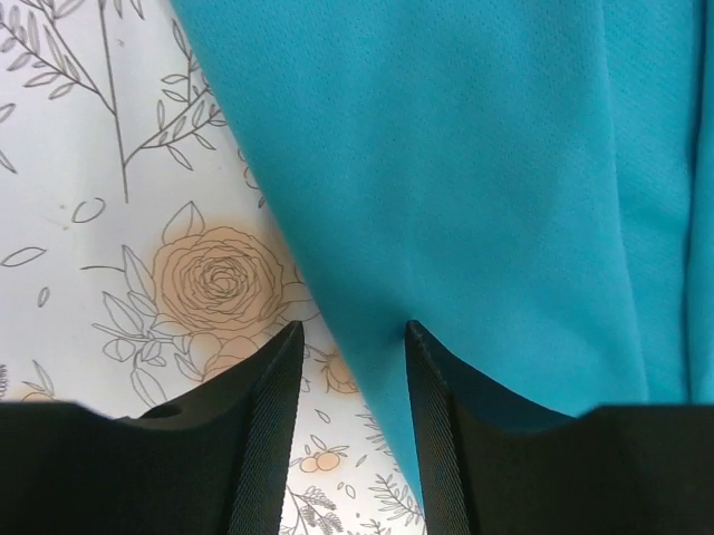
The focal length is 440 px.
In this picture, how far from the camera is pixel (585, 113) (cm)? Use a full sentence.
Looking through the camera, pixel (585, 113) is about 12.7 centimeters away.
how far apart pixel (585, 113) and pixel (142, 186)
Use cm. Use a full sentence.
The straight-line distance between pixel (585, 113) and pixel (142, 186) is 13.0 centimeters.
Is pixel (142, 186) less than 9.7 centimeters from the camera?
No.
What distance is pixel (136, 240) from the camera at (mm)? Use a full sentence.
The range from the camera to pixel (136, 240) is 130 millimeters.
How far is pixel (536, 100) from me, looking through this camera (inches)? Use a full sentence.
The depth of pixel (536, 100) is 5.0 inches.
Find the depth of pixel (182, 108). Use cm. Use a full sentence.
The z-distance from the camera to pixel (182, 108) is 11.8 centimeters.
